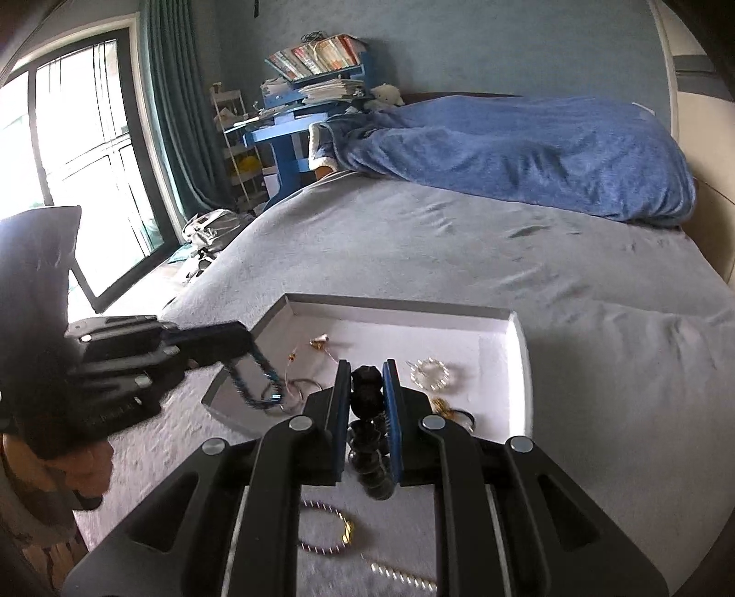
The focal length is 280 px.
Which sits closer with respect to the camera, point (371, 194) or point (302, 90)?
point (371, 194)

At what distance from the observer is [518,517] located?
0.147ft

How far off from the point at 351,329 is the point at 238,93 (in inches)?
89.22

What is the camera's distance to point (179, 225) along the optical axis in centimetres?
167.3

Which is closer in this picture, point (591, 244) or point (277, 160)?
point (591, 244)

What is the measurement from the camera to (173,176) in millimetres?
1423

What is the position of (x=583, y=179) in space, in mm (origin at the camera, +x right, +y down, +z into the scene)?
(641, -358, 584)

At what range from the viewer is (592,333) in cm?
27.1

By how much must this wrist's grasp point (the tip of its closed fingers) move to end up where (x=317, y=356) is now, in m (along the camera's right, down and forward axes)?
(-0.055, 0.026, 0.189)

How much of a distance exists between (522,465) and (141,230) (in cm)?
227.3

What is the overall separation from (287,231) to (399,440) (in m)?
0.611

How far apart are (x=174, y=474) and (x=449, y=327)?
0.992 ft

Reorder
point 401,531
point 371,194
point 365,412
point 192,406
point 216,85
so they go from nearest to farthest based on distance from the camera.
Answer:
point 365,412
point 401,531
point 192,406
point 371,194
point 216,85

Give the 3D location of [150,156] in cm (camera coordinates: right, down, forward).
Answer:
(-151.2, -102.5, 137.3)

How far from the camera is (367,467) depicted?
0.341 ft

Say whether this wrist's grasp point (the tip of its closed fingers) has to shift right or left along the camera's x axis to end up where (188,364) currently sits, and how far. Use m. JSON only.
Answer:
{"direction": "left", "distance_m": 0.091}

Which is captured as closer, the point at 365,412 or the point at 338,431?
the point at 338,431

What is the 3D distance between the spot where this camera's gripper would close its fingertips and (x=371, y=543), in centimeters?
14.4

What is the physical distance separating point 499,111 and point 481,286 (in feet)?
2.731

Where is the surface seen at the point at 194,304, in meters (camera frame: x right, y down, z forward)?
(-0.297, 0.004, 0.432)

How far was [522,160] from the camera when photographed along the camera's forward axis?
66.9 centimetres

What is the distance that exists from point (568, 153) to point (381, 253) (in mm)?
723

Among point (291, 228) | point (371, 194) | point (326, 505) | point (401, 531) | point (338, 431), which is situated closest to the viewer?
point (338, 431)

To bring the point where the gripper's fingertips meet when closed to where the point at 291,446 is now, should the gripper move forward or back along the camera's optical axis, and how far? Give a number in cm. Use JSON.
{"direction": "back", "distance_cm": 6.2}

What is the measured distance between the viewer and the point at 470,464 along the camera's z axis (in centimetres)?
6.0

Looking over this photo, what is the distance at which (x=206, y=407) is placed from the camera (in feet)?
0.749

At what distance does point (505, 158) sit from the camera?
0.692 m
